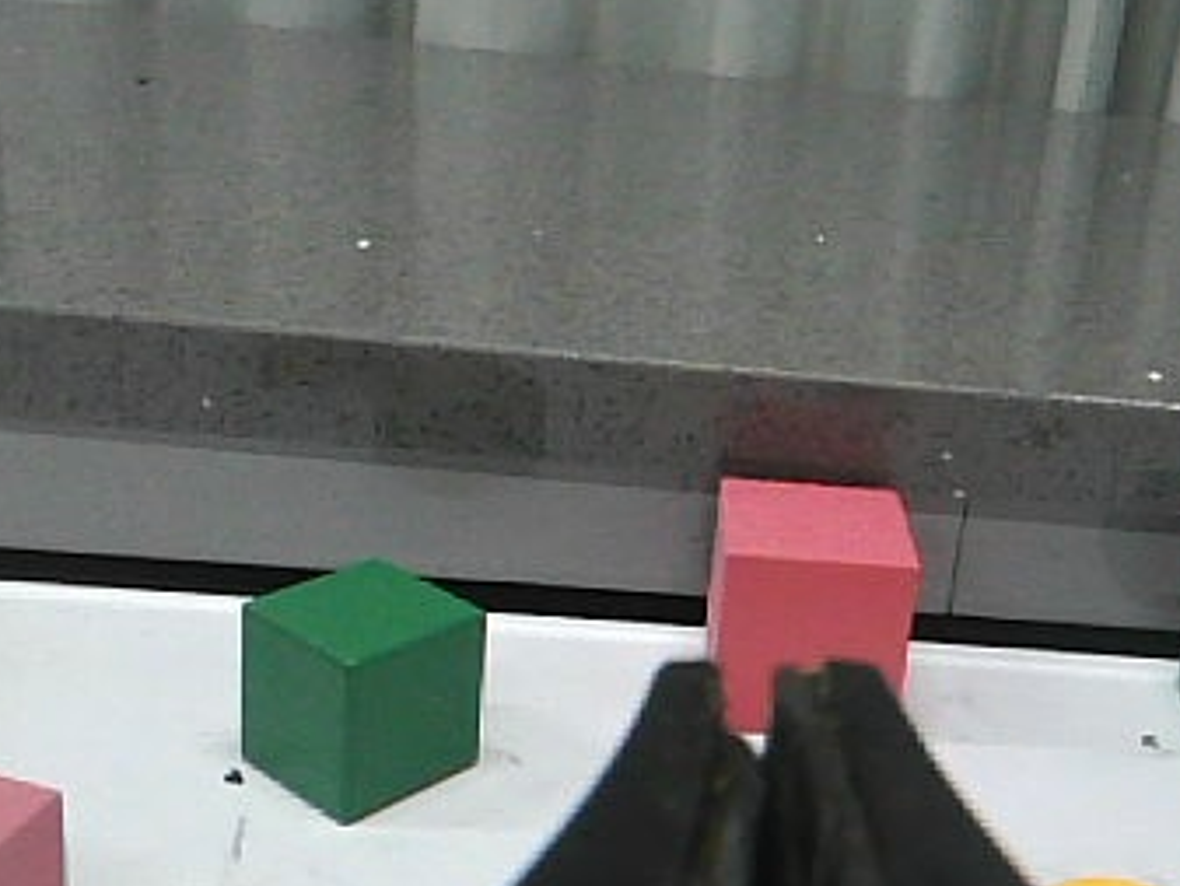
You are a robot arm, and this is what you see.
0.1 m wide hole, the green cube located at (358, 663) pass or not
yep
